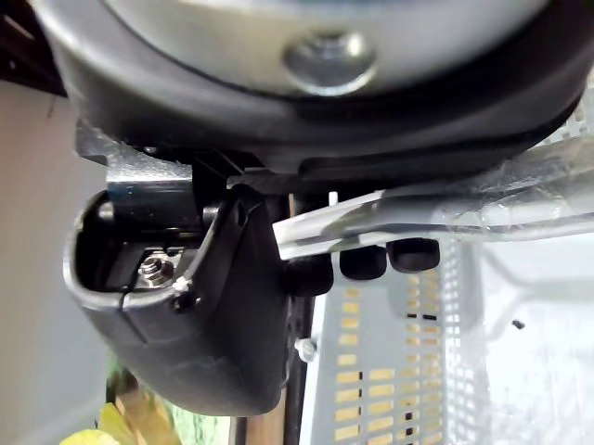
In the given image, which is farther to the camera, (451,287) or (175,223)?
(451,287)

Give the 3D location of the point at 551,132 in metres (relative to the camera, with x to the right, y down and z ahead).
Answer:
(0.052, -0.020, 0.057)

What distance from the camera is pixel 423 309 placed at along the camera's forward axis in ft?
1.06

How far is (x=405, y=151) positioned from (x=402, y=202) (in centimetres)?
2.6

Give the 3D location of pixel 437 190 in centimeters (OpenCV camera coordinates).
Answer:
(3.8, -1.0, 7.9)

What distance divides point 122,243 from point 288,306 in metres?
0.06

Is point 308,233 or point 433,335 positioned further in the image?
point 433,335

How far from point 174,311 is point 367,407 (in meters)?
0.26

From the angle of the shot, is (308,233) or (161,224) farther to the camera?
(308,233)

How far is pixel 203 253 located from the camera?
0.181 feet

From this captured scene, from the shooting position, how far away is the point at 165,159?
2.40 inches

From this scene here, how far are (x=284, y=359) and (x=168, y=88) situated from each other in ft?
0.29

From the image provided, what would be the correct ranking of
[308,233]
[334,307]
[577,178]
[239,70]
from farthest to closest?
[334,307], [308,233], [577,178], [239,70]

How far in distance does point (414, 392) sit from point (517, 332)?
12.3 centimetres

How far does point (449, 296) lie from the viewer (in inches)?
13.08

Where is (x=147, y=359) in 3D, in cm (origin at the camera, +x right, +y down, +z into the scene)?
(-3.4, 2.9, 6.1)

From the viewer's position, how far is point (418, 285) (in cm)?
32.3

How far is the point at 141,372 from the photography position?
6.6 cm

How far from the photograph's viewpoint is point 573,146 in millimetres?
66

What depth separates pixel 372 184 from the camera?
3.20 inches

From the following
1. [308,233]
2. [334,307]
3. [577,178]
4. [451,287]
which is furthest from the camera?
[451,287]

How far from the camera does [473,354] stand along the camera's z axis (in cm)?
29.7

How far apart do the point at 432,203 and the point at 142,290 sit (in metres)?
0.07
